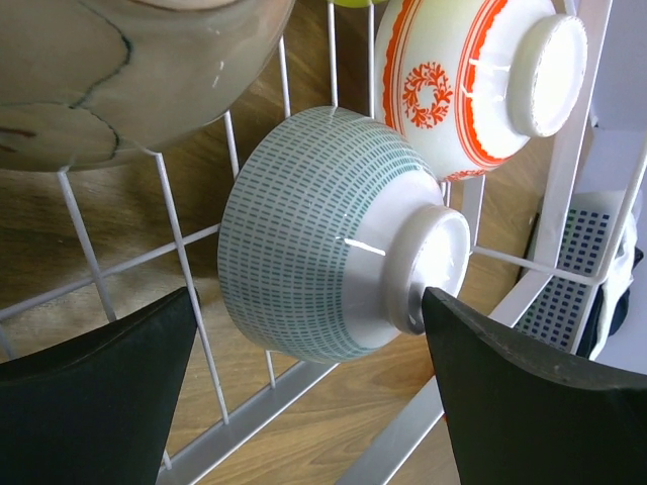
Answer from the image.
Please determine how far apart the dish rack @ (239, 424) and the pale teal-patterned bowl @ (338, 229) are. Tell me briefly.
10.0 centimeters or so.
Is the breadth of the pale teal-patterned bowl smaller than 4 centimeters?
no
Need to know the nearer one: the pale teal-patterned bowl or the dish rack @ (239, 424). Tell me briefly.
The pale teal-patterned bowl is the nearer one.
